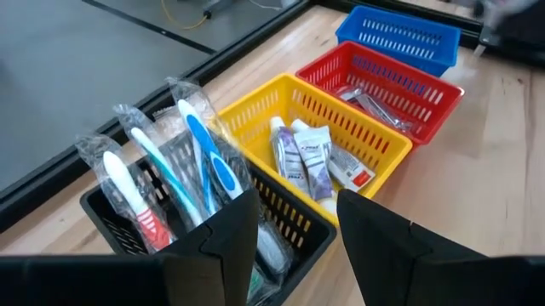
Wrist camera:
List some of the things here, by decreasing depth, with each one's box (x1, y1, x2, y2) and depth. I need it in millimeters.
blue plastic basket: [336, 6, 461, 76], 414 mm
clear plastic packet: [336, 86, 412, 133], 324 mm
red plastic basket: [296, 42, 464, 150], 324 mm
toothpaste tube: [294, 126, 336, 214], 278 mm
toothpaste tube: [291, 119, 376, 192], 275 mm
toothpaste tube: [270, 116, 310, 195], 274 mm
yellow plastic basket: [219, 74, 412, 226], 261 mm
wrapped toothbrush: [164, 77, 253, 205], 231 mm
clear plastic packet: [167, 78, 294, 282], 228 mm
black plastic basket: [81, 150, 336, 306], 208 mm
clear plastic packet: [113, 105, 209, 232], 205 mm
clear plastic packet: [75, 134, 176, 253], 198 mm
clear plastic packet: [246, 264, 280, 306], 184 mm

